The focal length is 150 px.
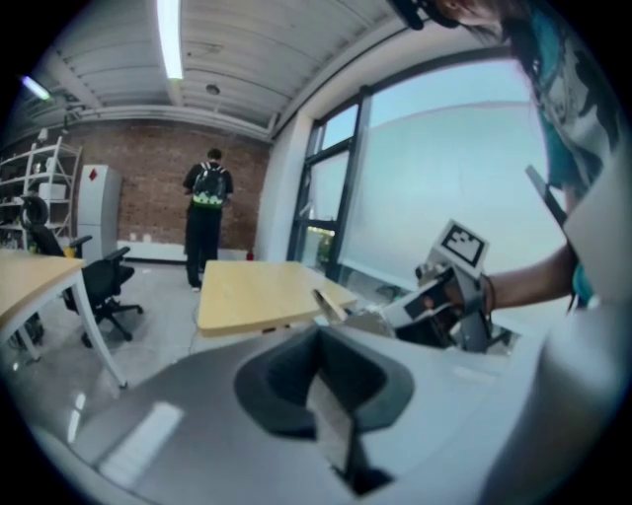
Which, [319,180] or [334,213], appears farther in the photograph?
[319,180]

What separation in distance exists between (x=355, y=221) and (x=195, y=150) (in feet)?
9.77

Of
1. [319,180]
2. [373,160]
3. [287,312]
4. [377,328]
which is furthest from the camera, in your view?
[319,180]

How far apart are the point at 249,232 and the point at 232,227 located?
0.34m

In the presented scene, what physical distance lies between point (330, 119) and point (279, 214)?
4.962ft

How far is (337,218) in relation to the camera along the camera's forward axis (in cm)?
128.5

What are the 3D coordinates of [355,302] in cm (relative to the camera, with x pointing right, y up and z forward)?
(16.8, -22.8, 63.9)

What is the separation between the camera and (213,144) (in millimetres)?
2022

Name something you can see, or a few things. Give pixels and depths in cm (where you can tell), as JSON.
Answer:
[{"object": "brick wall", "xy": [138, 186]}, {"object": "black office chair", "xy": [103, 291]}, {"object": "backpack", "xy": [209, 184], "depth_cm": 128.9}]

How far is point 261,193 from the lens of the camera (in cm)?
274.9

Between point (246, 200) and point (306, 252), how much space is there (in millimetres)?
1669

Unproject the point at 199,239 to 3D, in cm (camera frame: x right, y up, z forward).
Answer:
(-141.8, 15.2, 152.2)

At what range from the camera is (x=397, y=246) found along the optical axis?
95.1 cm

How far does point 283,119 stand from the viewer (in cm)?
195.4

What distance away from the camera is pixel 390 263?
98.8 cm

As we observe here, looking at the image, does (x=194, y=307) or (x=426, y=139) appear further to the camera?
(x=194, y=307)

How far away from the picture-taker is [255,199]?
271.8 cm

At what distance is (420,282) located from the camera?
7.67 inches
